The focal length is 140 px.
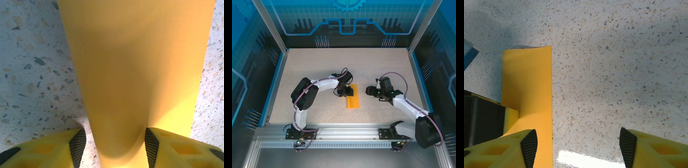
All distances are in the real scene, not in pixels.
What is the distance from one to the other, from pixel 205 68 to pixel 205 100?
1.32 inches

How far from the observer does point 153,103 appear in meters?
0.095

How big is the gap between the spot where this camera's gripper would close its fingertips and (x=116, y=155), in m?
0.025

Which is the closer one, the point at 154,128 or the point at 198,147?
the point at 198,147

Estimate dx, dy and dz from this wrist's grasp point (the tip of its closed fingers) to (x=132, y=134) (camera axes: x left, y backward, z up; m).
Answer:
(-0.014, -0.008, -0.003)

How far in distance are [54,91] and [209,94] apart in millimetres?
123

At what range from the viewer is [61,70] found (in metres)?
0.070

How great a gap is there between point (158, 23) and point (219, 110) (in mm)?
117

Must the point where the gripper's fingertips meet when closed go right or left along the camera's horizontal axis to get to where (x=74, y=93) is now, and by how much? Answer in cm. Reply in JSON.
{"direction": "left", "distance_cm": 2.3}

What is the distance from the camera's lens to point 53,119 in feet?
0.262

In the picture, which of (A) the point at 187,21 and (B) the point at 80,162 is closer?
(A) the point at 187,21

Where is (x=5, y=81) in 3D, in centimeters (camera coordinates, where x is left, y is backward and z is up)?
(5.0, -6.4, 0.1)

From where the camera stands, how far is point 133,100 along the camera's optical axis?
8.8 centimetres

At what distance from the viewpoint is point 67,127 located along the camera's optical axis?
0.085 metres

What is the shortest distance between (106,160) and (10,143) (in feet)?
0.217

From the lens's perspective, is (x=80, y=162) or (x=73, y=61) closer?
(x=73, y=61)

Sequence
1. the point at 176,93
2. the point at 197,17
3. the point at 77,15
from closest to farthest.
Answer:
the point at 77,15, the point at 197,17, the point at 176,93

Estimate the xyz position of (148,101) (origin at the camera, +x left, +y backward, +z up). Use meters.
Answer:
(-0.025, -0.093, -0.012)

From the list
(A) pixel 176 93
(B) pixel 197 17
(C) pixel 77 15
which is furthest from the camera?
(A) pixel 176 93

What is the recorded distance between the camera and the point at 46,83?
0.070 meters

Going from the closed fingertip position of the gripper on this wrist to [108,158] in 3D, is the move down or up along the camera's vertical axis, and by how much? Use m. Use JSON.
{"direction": "down", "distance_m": 0.024}

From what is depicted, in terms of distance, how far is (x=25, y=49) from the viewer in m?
0.061

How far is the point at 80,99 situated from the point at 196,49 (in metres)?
0.083

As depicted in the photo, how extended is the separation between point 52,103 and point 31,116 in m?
0.013

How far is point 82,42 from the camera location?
6.6cm

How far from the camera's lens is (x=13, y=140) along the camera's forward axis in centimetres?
7.8

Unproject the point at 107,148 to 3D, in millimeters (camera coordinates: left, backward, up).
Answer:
(3, -99, -48)
